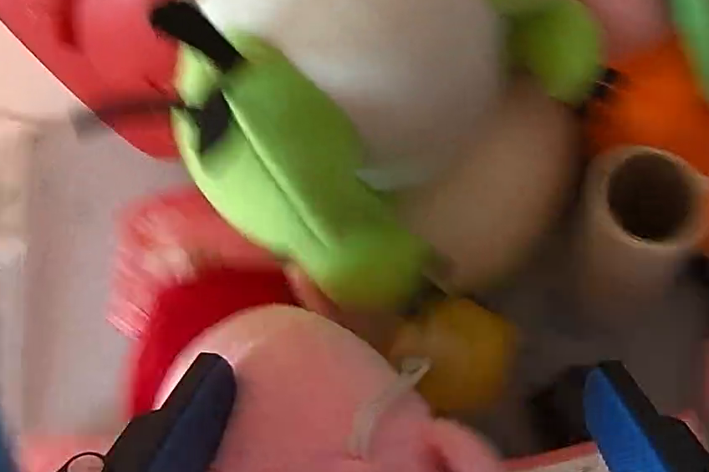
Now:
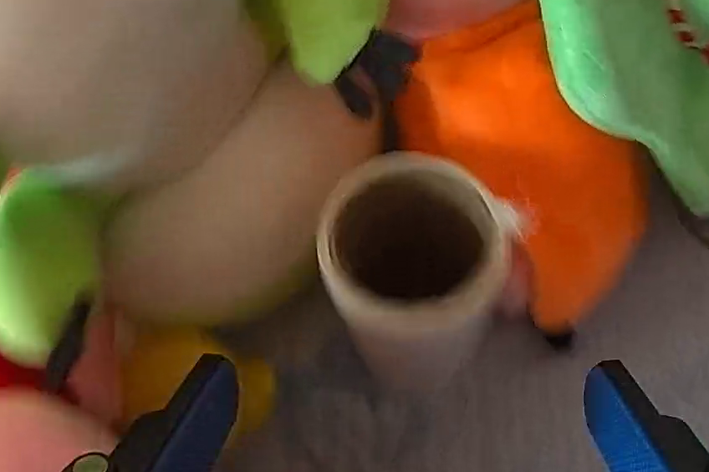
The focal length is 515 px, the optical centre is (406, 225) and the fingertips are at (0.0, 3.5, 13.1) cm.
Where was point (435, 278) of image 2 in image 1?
[664, 225]
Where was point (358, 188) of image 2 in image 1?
[614, 169]
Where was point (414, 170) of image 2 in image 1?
[645, 156]
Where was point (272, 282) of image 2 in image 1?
[525, 242]
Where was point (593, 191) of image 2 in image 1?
out of view
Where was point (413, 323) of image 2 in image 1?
[653, 252]
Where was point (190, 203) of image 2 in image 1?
[466, 185]
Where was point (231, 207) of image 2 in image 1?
[494, 187]
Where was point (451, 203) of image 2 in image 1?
[674, 175]
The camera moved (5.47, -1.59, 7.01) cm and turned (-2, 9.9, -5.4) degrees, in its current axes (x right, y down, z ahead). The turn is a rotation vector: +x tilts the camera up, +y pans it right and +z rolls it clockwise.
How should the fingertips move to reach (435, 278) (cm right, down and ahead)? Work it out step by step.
Same point in image 1: (664, 225)
Lens distortion: too large to triangulate
Estimated depth ≈ 16.9 cm
Right of the camera = (x − centre x) × depth / focal length = (435 − 406) × 16.9 / 515 = 1.0 cm
Down from the camera = (y − centre y) × depth / focal length = (278 − 225) × 16.9 / 515 = 1.7 cm
Offset = (right, down, depth) − fingertips = (1.0, 1.7, 16.9) − (0.0, 3.5, 13.1) = (1.0, -1.8, 3.8) cm
Between the fingers? no
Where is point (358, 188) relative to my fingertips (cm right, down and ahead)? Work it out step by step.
Same point in image 1: (614, 169)
Lens distortion: too large to triangulate
Estimated depth ≈ 13.8 cm
Right of the camera = (x − centre x) × depth / focal length = (358 − 406) × 13.8 / 515 = -1.3 cm
Down from the camera = (y − centre y) × depth / focal length = (188 − 225) × 13.8 / 515 = -1.0 cm
Offset = (right, down, depth) − fingertips = (-1.3, -1.0, 13.8) − (0.0, 3.5, 13.1) = (-1.3, -4.5, 0.7) cm
Between the fingers? no
